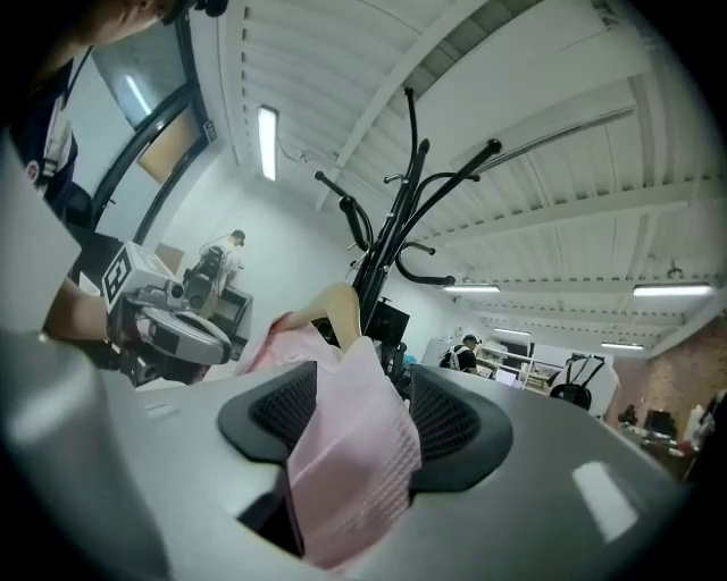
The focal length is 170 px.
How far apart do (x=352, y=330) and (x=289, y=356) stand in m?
0.136

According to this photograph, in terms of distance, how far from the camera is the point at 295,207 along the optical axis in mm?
2786

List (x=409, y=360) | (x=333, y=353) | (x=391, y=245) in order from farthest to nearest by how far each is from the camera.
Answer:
(x=409, y=360)
(x=391, y=245)
(x=333, y=353)

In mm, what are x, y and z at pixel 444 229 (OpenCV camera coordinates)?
(1211, -777, 2299)

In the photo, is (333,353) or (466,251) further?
(466,251)

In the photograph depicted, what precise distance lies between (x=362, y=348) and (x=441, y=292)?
15.777ft

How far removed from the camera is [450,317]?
15.130 ft

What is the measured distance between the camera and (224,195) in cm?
215.8

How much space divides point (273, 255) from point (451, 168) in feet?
8.936

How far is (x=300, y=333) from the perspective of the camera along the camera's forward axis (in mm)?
254

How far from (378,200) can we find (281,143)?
1578 mm

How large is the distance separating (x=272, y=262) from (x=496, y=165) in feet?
9.941

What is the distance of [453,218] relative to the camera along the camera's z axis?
6.585 ft

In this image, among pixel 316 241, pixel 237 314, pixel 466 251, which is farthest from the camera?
pixel 316 241

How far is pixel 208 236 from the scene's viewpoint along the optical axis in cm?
209.9

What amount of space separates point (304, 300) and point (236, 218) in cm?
178.7

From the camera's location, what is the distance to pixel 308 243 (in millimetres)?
2888

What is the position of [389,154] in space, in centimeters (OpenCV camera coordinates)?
(28.7, -133.7, 153.4)

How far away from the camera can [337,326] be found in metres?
0.178

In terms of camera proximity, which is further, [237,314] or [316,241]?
[316,241]

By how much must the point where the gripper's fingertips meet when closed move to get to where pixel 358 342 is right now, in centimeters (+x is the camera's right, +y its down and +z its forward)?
(0.4, 0.0, 4.2)

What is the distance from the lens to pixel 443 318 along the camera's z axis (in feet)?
14.646

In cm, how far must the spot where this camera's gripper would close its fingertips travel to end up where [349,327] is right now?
6.4

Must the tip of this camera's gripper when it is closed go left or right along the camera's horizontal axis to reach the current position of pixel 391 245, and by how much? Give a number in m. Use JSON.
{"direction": "right", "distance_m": 0.056}

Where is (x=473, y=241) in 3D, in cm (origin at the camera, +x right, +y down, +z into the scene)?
(147.7, -55.6, 200.7)

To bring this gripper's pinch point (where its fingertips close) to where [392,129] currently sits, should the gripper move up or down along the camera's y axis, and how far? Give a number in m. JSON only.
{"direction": "up", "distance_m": 1.450}

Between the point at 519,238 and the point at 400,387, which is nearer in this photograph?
the point at 519,238
